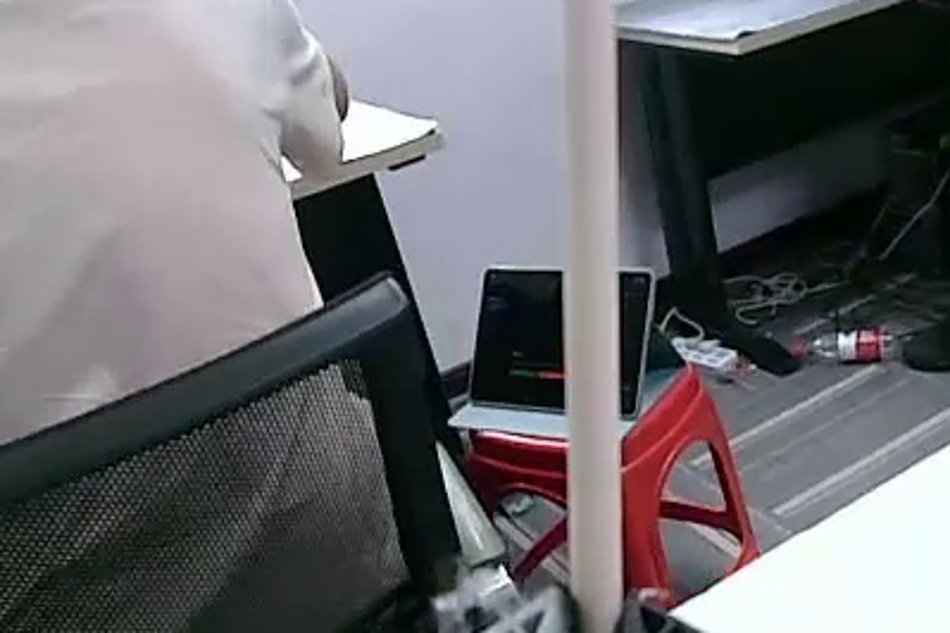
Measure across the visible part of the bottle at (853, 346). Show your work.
Physical size ~ 18.1 cm
Opposite edges: (801, 346), (898, 346)
Size in the image = 898 - 801 = 97 px
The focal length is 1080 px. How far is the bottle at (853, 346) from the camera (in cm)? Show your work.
Depth = focal length * physical size / size in the image = 1080 * 18.1 / 97 = 201.5 cm
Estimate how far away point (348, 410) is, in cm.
62.2
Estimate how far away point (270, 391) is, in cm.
54.1
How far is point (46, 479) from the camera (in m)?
0.50
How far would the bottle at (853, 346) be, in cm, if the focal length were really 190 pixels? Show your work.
Depth = focal length * physical size / size in the image = 190 * 18.1 / 97 = 35.5 cm
